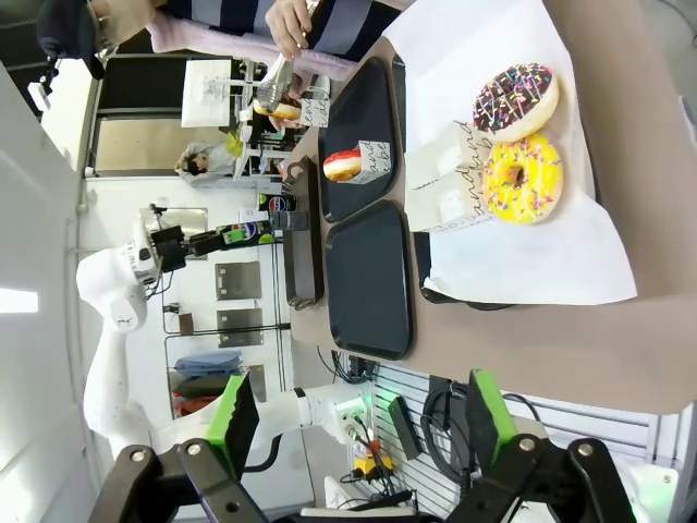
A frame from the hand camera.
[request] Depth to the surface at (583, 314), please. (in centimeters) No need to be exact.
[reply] ~32 centimeters
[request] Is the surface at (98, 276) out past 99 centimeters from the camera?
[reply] nope
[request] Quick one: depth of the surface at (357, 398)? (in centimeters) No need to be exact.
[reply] ~109 centimeters
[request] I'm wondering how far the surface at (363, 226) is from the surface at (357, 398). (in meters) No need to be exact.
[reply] ~0.57 meters
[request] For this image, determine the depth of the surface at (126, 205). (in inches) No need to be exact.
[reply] ~136 inches
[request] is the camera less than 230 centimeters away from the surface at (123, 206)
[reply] nope
